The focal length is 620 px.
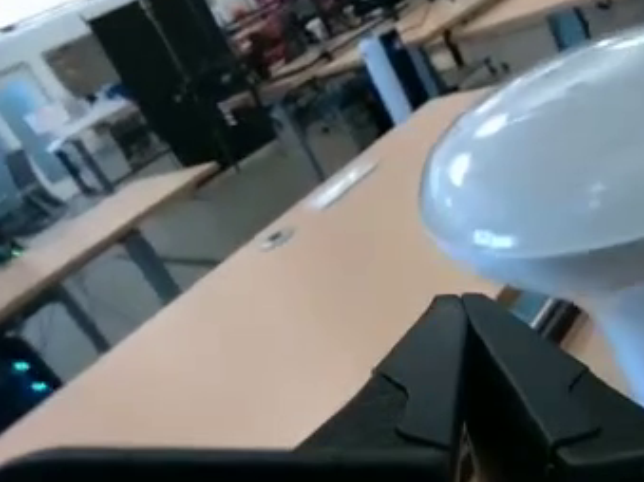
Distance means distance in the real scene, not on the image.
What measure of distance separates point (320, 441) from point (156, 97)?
12.793 feet

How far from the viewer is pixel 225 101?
3.75 metres

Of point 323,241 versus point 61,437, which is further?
point 323,241

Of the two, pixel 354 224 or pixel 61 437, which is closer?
pixel 61 437

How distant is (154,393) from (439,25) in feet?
6.39

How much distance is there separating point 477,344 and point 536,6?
2251 millimetres

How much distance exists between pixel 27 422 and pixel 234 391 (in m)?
0.46

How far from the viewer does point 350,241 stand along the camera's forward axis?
1040 millimetres

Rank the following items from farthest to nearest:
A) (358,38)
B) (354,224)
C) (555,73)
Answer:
(358,38)
(354,224)
(555,73)

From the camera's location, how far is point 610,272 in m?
0.11

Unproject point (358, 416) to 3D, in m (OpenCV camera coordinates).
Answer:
(0.004, 0.018, 0.064)

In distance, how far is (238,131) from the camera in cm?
386.9

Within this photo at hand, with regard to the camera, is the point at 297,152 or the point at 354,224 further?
the point at 297,152

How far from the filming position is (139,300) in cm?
331.5

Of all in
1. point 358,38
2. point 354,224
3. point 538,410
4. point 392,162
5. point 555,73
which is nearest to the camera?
point 538,410

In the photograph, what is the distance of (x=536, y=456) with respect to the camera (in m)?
0.06

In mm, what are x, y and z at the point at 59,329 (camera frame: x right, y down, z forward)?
(-1223, 414, 3133)

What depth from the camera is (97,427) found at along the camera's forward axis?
91.4 cm

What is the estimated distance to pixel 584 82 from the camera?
138 mm

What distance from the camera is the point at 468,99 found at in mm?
1425

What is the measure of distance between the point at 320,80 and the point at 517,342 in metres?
3.06

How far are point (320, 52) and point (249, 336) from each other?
2.92 m

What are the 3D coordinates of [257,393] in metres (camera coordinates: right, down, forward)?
(-0.074, 0.184, 0.769)
